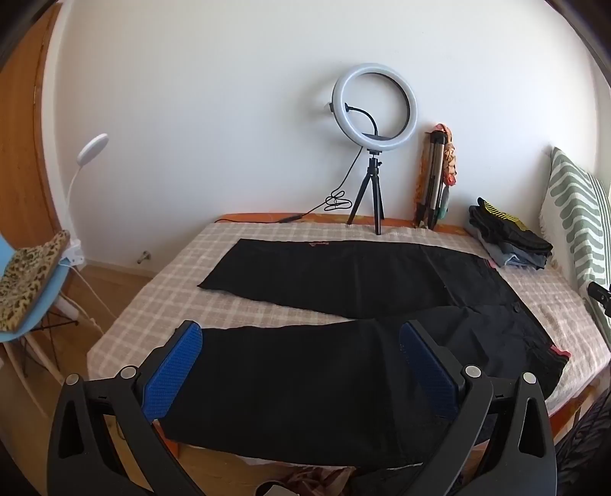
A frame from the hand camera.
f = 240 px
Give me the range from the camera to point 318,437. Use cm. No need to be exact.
~20 centimetres
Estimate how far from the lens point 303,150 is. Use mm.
~648 millimetres
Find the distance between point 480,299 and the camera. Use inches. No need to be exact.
~14 inches
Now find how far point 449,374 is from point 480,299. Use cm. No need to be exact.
~43 centimetres
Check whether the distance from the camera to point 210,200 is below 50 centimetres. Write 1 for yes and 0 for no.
0
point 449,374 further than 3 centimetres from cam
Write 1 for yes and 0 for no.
1
